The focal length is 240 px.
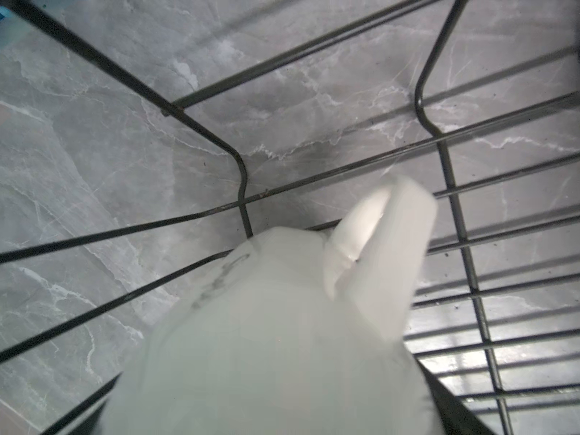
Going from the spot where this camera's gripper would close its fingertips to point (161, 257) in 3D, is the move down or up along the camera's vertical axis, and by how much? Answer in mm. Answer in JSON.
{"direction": "up", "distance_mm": 24}

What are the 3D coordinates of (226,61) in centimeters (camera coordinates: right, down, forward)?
(-4.2, -9.5, 15.8)

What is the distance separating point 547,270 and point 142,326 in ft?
0.884

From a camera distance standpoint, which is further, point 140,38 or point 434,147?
point 140,38

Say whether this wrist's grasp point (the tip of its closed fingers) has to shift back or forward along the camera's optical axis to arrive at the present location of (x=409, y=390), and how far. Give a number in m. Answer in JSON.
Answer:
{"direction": "back", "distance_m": 0.025}

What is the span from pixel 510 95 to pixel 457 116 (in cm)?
2.7

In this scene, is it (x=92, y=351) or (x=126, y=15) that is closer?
(x=126, y=15)

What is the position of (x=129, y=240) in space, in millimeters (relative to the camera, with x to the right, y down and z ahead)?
(-122, 16, 181)

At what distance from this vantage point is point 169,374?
63 millimetres

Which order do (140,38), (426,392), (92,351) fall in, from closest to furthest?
1. (426,392)
2. (140,38)
3. (92,351)

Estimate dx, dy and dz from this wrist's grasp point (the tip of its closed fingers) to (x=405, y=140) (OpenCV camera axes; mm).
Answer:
(71, -94, 51)

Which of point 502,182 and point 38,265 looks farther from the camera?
point 38,265

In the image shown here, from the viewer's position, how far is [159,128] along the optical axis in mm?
170

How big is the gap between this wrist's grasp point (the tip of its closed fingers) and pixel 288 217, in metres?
0.084

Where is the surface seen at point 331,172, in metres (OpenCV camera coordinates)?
(0.025, -0.026, 0.152)

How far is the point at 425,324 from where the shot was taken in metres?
0.151

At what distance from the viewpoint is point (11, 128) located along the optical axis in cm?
19.1

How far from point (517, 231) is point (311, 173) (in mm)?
121

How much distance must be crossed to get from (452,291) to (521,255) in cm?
4.1

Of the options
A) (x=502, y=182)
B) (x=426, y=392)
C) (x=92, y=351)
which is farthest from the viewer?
(x=92, y=351)

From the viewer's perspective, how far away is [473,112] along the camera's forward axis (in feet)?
0.452

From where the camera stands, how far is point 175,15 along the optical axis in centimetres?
16.1

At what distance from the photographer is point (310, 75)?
0.150 m

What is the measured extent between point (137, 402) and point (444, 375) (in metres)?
0.171

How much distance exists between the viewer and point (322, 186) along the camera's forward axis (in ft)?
0.507

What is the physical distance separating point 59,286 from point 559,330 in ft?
1.146

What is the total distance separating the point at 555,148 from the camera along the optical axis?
0.133 metres
